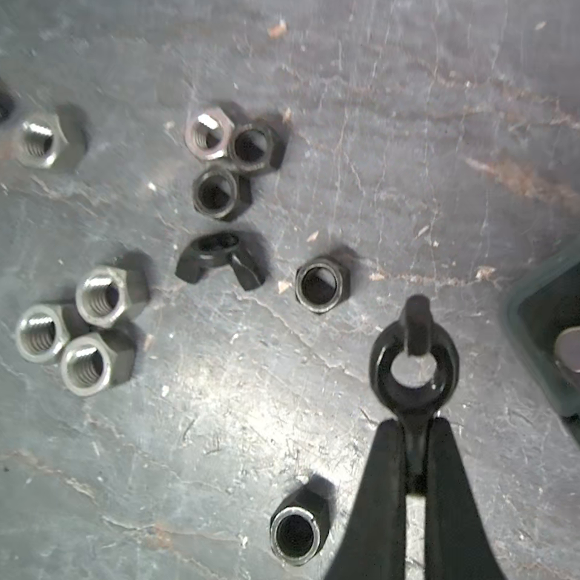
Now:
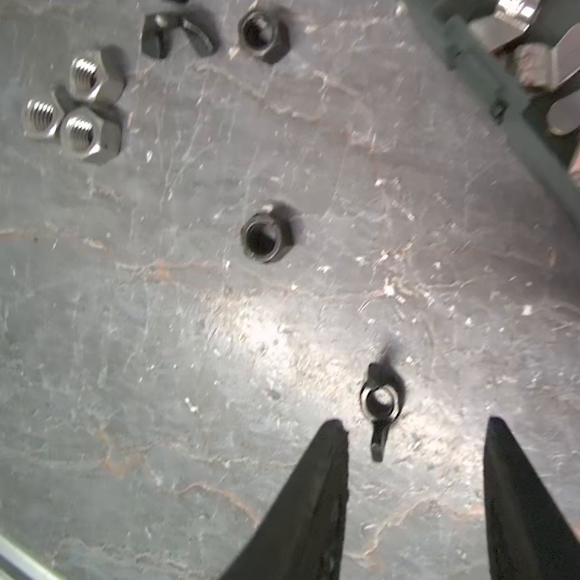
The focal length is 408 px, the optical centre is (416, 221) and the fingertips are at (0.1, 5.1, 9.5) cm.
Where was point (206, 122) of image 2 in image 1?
[240, 362]
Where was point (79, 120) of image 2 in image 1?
[88, 347]
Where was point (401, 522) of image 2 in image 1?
out of view
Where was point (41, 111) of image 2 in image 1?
[42, 326]
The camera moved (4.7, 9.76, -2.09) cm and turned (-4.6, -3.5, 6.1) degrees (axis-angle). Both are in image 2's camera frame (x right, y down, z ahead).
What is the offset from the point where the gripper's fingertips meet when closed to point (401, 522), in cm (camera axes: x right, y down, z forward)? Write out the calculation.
Match in image 1: out of view, so can't triangulate
Estimated depth ~ 19.3 cm
Right of the camera ~ -0.7 cm
Down from the camera ~ 13.3 cm
From the fingertips = (right, down, depth) - fingertips = (-0.7, 13.3, 19.3) - (0.1, 5.1, 9.5) = (-0.8, 8.2, 9.8) cm
If I closed now, would that point be between the fingertips? no
